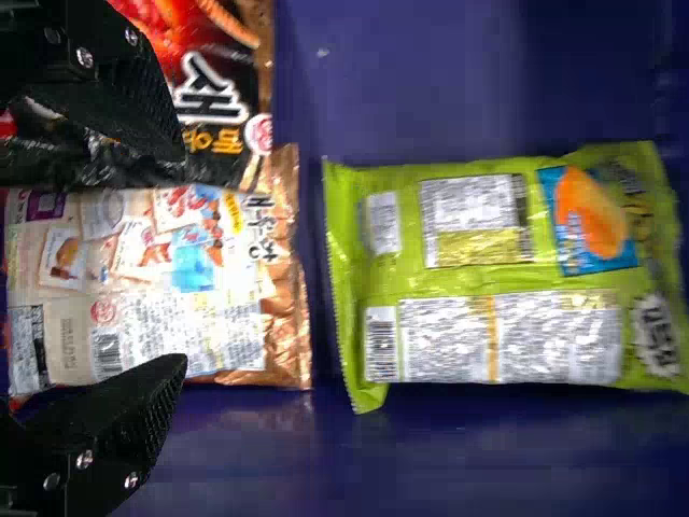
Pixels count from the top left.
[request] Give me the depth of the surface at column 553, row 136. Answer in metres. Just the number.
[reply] 0.304
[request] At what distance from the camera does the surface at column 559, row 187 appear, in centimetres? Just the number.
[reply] 26.1
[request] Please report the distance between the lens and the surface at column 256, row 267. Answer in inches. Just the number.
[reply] 11.5
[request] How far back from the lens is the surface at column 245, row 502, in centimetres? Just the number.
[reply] 17.9
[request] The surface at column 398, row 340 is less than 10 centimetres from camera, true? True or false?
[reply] False
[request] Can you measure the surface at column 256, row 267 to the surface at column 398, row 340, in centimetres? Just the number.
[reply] 10.9
